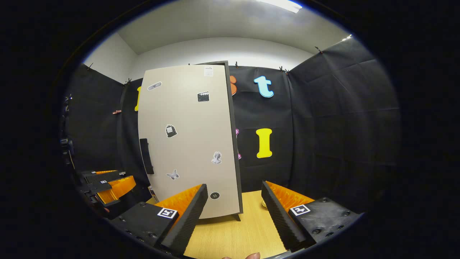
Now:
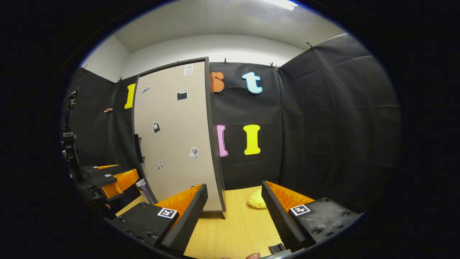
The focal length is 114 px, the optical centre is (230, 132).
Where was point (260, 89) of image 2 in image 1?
[271, 93]
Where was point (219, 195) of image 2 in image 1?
[238, 198]
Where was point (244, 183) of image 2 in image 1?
[256, 185]
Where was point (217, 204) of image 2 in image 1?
[236, 206]
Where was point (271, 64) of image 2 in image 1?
[280, 68]
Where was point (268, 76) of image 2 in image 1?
[278, 80]
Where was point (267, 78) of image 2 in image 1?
[277, 82]
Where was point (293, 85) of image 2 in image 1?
[303, 89]
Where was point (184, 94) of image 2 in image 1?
[206, 96]
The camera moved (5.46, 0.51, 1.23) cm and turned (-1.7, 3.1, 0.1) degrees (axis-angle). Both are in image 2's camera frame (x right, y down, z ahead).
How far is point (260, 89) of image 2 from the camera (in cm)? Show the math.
Match in image 1: (271, 93)
Lens distortion: too large to triangulate
Estimated depth ≈ 91.7 cm
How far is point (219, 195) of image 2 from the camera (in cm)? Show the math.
Match in image 1: (238, 198)
Lens distortion: too large to triangulate
Estimated depth ≈ 37.5 cm
